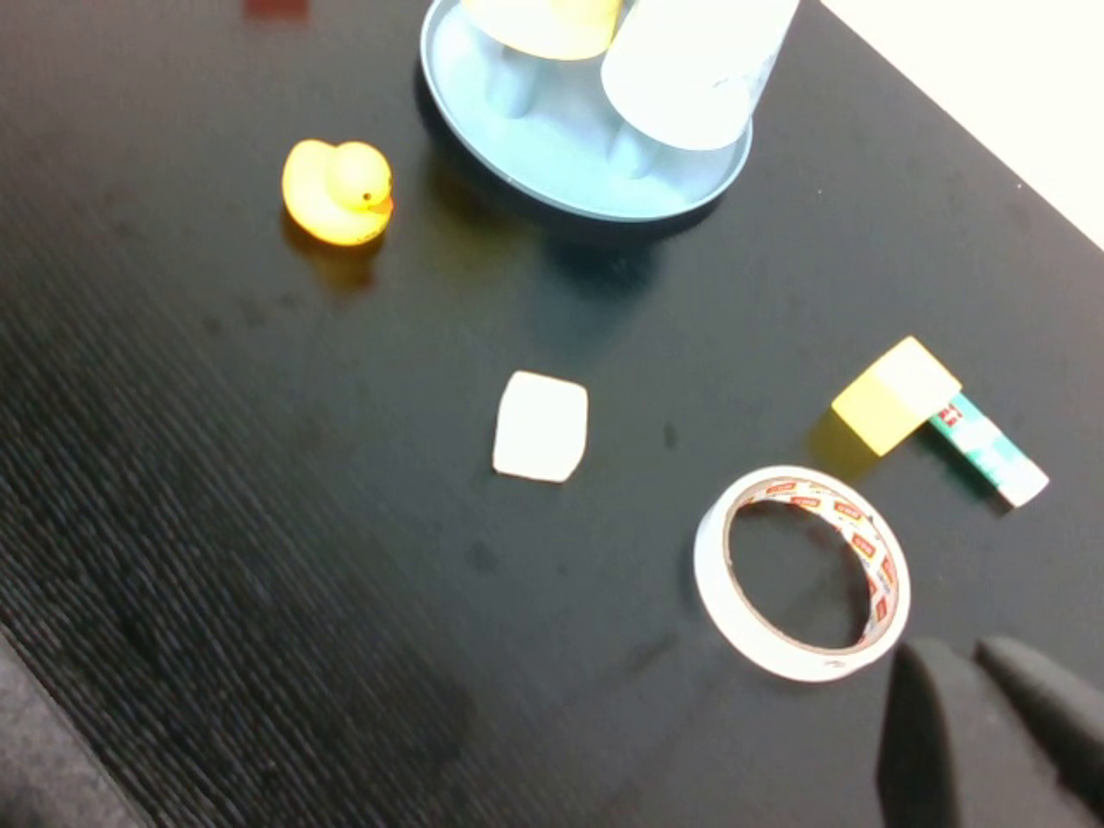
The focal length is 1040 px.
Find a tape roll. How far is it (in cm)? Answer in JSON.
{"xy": [799, 487], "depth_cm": 47.8}
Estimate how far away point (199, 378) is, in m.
0.443
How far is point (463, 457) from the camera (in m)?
0.460
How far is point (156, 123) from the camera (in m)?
0.503
